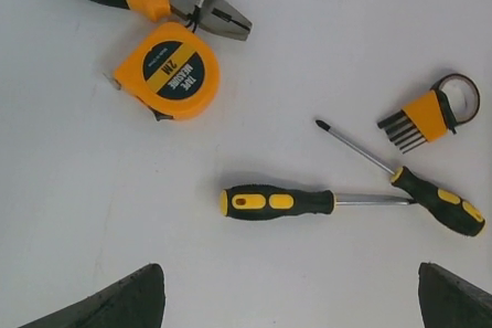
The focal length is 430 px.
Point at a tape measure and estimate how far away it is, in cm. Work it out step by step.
Location: (172, 72)
Opposite edges: (141, 44), (206, 106)
Apparent size = sqrt((206 - 141)^2 + (106 - 44)^2) = 90 px
Real size: about 5.8 cm
Depth = focal length * real size / apparent size = 430 * 5.8 / 90 = 27.7 cm
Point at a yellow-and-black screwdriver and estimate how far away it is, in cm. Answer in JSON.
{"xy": [250, 201], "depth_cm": 29.2}
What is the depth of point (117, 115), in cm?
29.7
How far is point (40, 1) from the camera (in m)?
0.287
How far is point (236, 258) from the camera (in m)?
0.314
